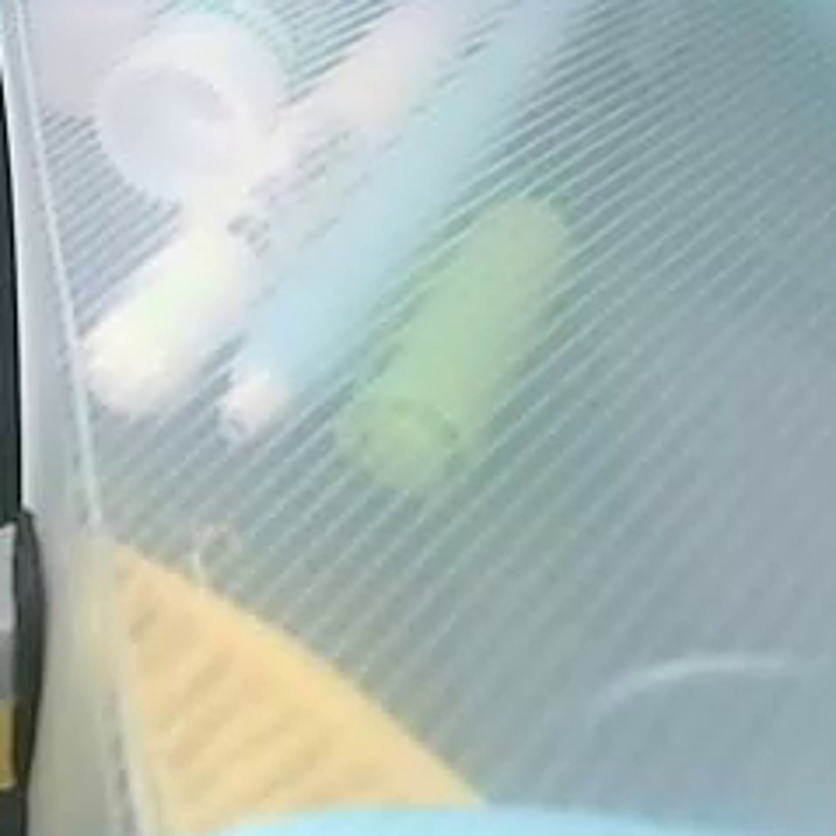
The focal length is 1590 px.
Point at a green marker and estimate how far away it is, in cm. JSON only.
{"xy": [418, 421], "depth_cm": 22.1}
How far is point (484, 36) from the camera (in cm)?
25.4
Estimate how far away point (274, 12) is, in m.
0.249
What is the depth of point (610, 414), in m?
0.225
